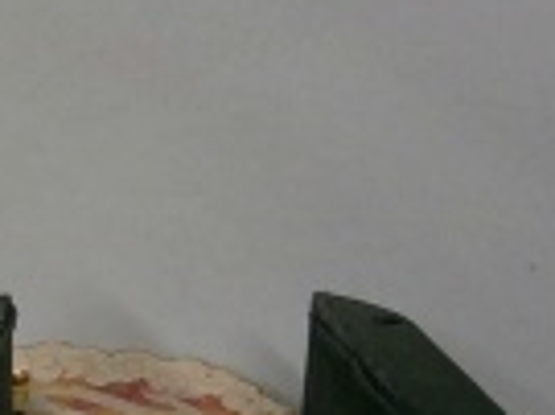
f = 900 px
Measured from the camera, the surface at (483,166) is 14.1 cm away.
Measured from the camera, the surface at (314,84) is 14.8 cm away.
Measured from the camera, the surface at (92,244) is 13.0 cm away.
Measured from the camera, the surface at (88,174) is 13.6 cm away.
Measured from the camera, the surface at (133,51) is 15.0 cm away.
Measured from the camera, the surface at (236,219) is 13.3 cm away.
